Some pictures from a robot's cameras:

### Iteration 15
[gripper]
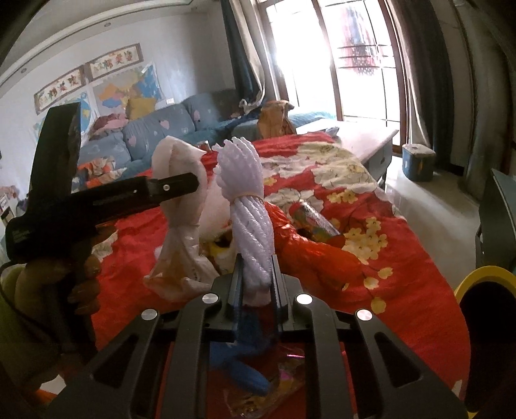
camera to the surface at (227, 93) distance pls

8.7 feet


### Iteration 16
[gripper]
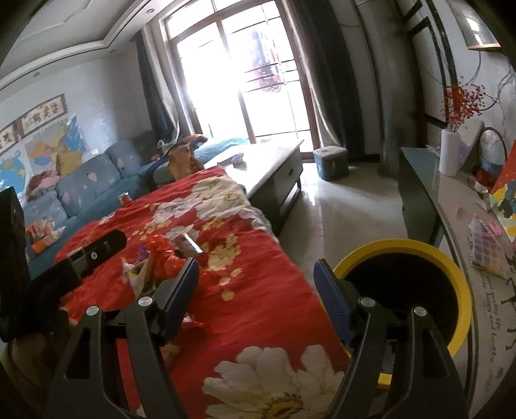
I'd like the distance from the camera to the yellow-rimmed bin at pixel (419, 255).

0.9 feet

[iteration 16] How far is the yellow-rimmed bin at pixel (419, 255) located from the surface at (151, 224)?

2.1 feet

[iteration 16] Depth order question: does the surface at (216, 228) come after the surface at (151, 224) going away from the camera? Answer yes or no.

No

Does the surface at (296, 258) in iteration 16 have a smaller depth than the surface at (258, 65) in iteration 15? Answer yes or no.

Yes

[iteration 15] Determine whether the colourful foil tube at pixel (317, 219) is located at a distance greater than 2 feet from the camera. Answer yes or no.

No

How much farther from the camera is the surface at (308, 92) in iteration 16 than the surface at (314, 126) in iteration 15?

1.7 feet

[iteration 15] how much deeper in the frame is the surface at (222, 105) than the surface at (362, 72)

3.6 feet

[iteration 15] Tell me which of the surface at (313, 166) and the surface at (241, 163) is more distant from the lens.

The surface at (313, 166)

